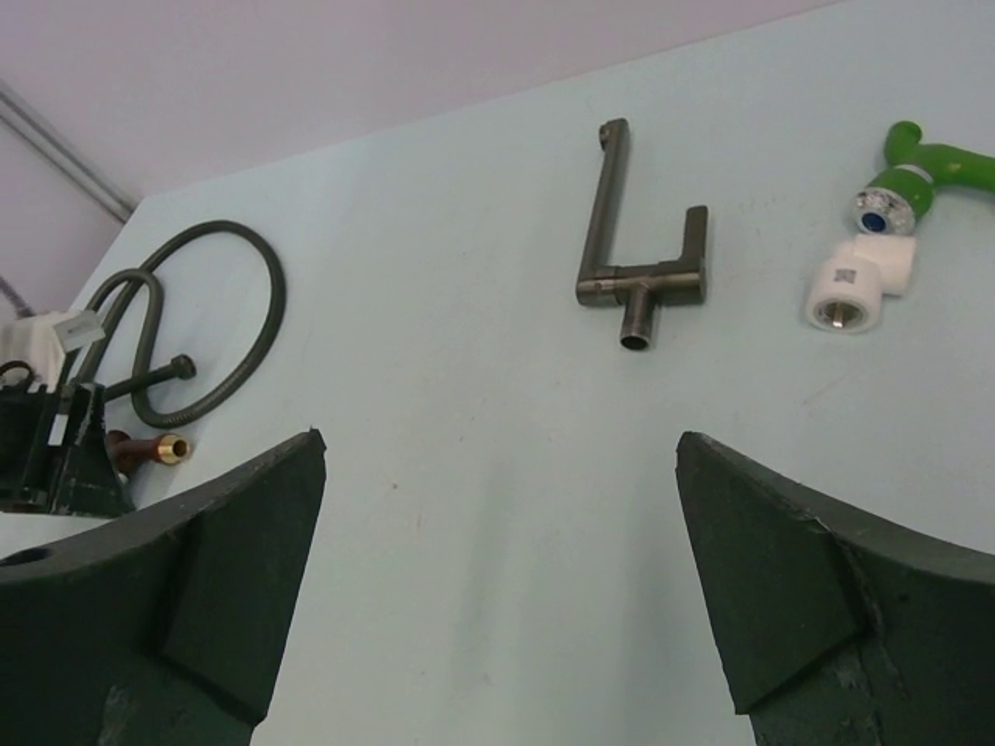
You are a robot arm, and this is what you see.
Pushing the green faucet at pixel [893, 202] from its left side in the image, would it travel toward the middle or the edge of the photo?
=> The edge.
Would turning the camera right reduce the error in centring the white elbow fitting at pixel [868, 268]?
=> Yes.
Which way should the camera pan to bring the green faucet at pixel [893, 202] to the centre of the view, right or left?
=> Right.
